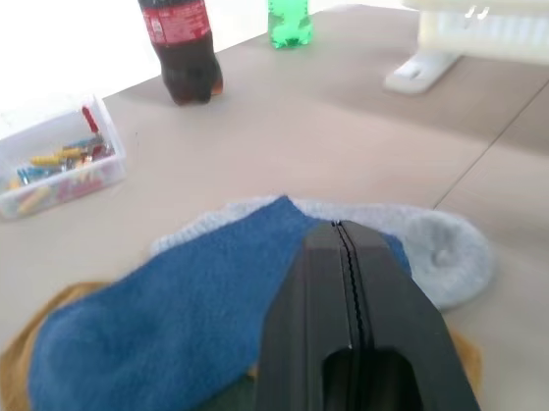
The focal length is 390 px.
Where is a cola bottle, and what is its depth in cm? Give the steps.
Position in the image: (181, 40)
Opposite edges: (154, 49), (212, 35)
Size in the image = √((212 − 154)² + (49 − 35)²) = 60 px
Real size ≈ 5.9 cm
Depth = focal length × real size ÷ size in the image = 390 × 5.9 ÷ 60 = 38.4 cm
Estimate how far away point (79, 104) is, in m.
0.39
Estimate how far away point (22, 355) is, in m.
0.18
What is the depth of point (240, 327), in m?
0.16
